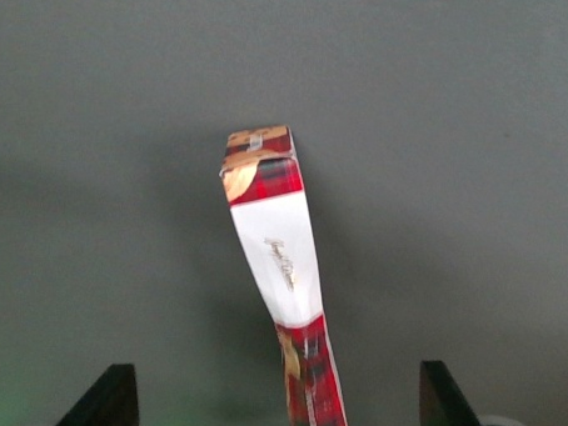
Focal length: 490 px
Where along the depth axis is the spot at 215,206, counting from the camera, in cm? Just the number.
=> 33.8
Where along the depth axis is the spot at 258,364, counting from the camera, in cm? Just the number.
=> 38.4
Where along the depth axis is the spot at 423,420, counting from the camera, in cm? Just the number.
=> 14.1
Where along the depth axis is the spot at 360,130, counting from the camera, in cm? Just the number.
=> 31.8
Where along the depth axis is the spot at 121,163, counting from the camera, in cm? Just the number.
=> 32.7
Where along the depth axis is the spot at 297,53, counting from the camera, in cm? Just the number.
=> 30.1
